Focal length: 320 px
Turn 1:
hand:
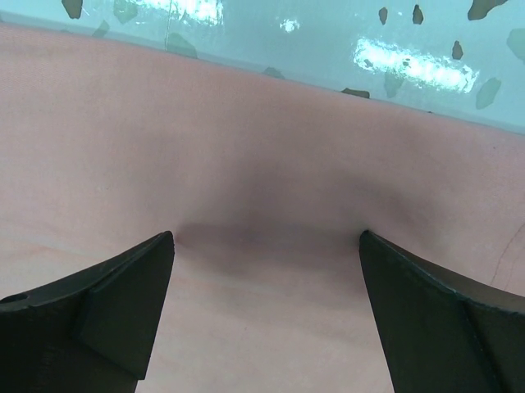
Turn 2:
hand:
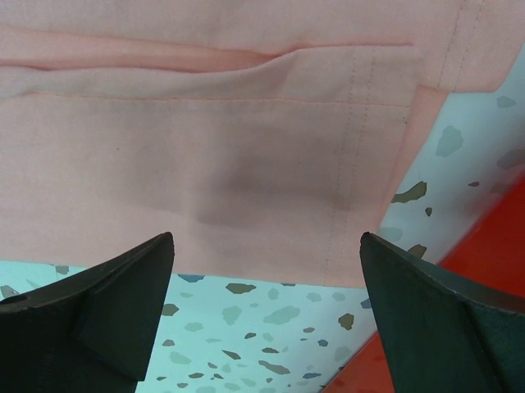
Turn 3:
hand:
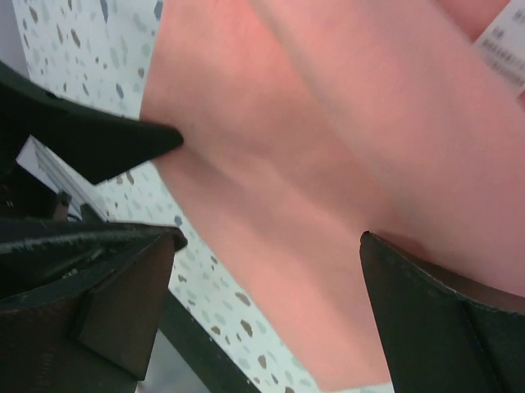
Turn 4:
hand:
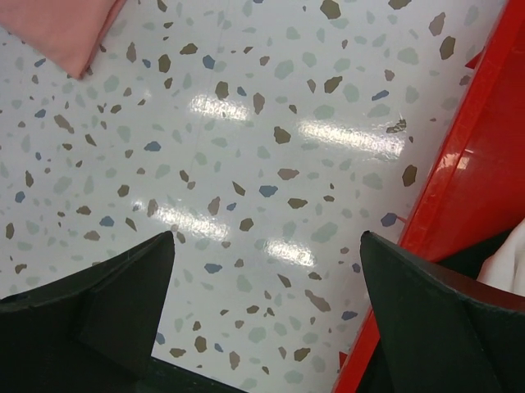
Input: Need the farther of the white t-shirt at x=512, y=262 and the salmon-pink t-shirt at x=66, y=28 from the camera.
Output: salmon-pink t-shirt
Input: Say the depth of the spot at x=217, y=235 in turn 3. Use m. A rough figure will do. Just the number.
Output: 0.24
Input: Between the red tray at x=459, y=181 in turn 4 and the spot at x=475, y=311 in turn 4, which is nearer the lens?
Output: spot at x=475, y=311 in turn 4
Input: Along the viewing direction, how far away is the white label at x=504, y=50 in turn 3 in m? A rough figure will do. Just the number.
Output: 0.12
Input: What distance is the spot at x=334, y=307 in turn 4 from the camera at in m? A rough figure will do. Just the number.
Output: 0.32
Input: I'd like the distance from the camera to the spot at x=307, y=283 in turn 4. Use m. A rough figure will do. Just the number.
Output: 0.33
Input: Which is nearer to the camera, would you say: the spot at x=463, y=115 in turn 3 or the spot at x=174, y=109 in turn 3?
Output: spot at x=463, y=115 in turn 3
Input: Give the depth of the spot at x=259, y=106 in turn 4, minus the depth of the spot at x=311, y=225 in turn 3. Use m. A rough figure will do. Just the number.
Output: 0.14
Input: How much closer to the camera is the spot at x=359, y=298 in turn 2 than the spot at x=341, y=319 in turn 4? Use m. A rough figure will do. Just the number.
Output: 0.11
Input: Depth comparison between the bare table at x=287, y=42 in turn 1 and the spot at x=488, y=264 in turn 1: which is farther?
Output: spot at x=488, y=264 in turn 1
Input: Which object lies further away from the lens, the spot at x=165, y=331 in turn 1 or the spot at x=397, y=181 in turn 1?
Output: spot at x=165, y=331 in turn 1
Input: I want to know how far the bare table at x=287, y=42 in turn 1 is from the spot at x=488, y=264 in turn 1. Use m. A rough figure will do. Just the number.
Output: 0.13
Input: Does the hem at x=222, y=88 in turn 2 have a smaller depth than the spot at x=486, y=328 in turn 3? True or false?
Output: False
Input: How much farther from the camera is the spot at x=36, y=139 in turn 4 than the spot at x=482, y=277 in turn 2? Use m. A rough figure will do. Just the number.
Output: 0.22
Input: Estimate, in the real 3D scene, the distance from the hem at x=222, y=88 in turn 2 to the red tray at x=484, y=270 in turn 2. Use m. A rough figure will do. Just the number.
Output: 0.15
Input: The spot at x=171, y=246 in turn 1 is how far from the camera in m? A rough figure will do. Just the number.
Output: 0.15
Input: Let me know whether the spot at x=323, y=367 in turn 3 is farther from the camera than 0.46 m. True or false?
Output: False
